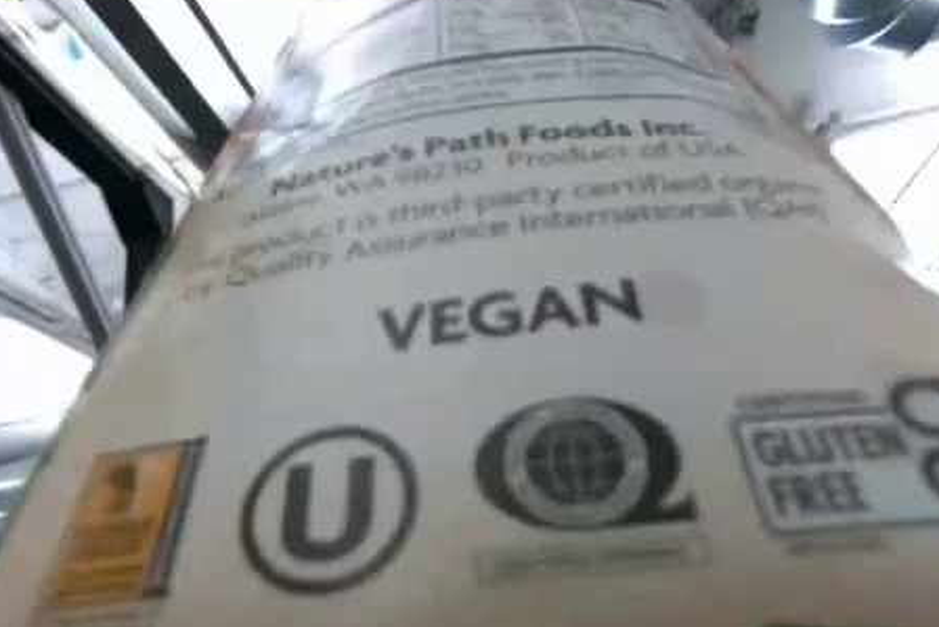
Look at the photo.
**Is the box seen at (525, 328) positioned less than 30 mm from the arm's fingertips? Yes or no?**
No

